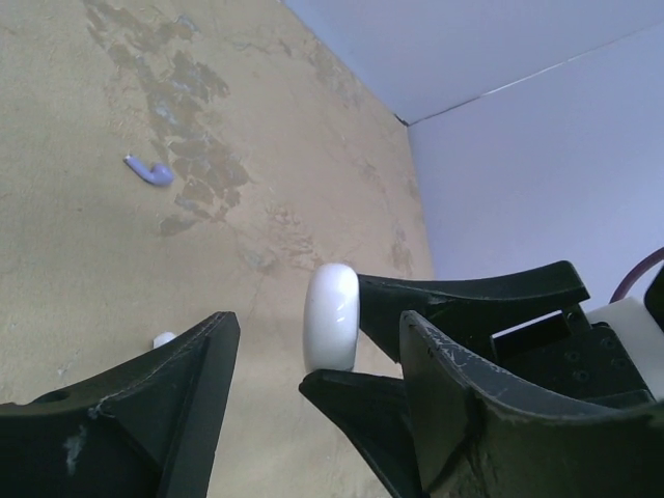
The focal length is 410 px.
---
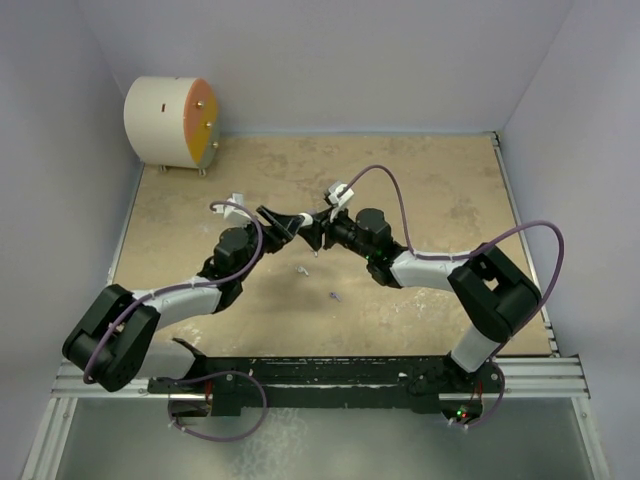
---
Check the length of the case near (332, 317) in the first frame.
My estimate is 41 mm.

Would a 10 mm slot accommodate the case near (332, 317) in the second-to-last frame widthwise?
no

